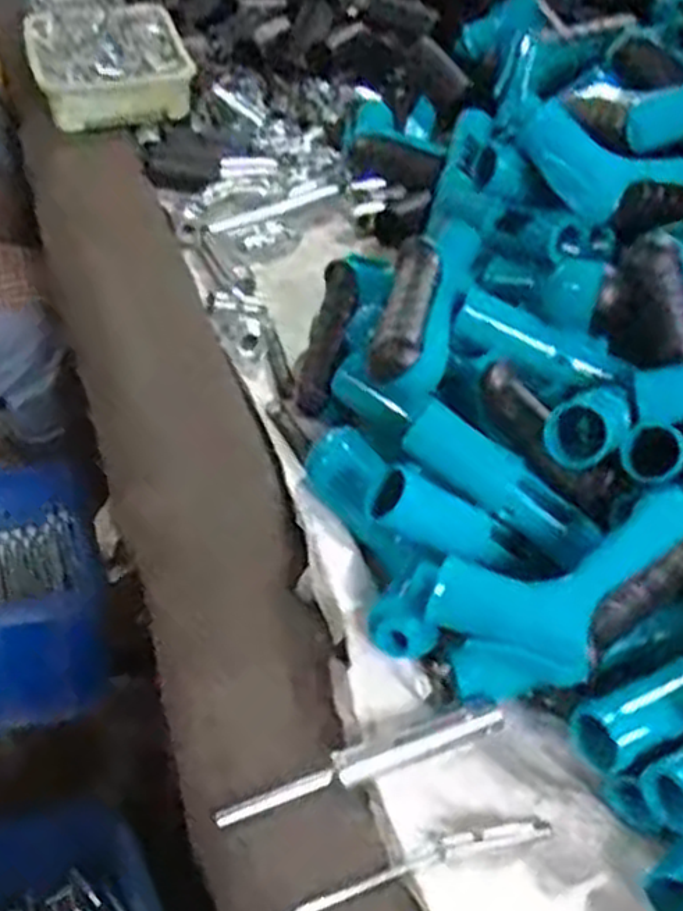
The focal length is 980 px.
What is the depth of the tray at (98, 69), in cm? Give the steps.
Opposite edges: (29, 68), (196, 69)
Physical size ≈ 16.0 cm
Apparent size = √((196 − 29)² + (69 − 68)²) = 167 px
Distance from the camera = focal length × physical size ÷ apparent size = 980 × 16.0 ÷ 167 = 93.9 cm
